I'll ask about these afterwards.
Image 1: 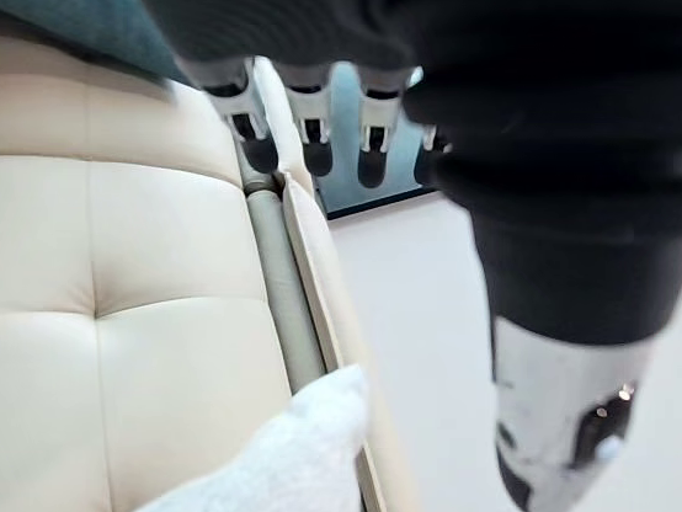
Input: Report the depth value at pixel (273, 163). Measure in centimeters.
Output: About 17.7 cm
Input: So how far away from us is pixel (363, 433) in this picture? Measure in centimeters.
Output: About 14.9 cm
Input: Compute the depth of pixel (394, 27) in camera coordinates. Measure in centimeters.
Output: About 5.3 cm
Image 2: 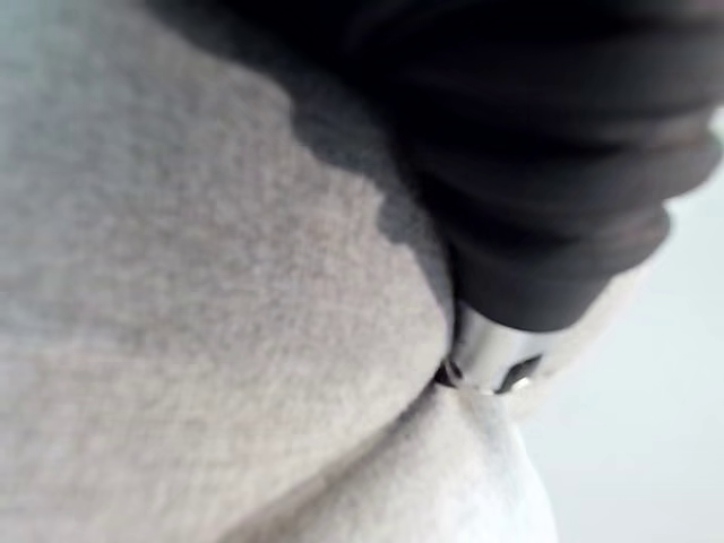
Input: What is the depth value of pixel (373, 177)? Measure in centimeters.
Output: About 6.6 cm
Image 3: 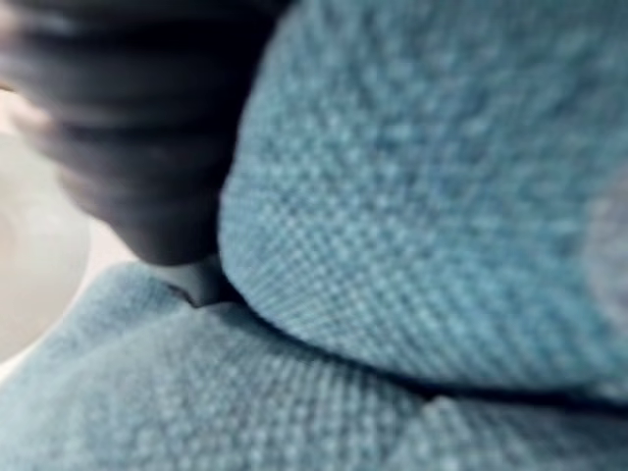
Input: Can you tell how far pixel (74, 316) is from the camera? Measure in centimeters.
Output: About 9.2 cm
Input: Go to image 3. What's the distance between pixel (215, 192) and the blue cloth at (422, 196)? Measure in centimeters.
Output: About 4.4 cm
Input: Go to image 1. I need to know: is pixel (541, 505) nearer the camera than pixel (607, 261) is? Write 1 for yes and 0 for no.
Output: 0
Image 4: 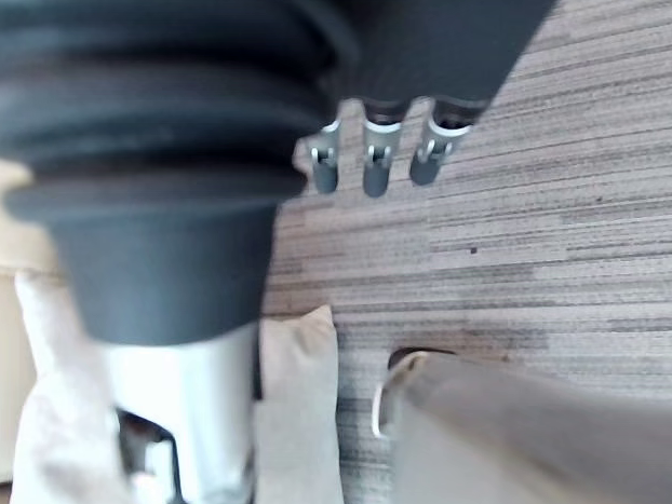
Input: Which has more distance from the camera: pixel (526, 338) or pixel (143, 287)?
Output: Pixel (526, 338)
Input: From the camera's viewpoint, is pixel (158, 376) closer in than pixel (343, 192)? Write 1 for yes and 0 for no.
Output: 1
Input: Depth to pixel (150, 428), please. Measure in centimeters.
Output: About 8.4 cm
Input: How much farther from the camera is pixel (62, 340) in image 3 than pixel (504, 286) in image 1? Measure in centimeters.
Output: 2.6 cm
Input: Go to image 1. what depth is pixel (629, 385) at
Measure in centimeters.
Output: About 6.1 cm
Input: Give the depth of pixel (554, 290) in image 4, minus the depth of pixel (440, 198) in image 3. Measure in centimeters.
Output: 38.3 cm
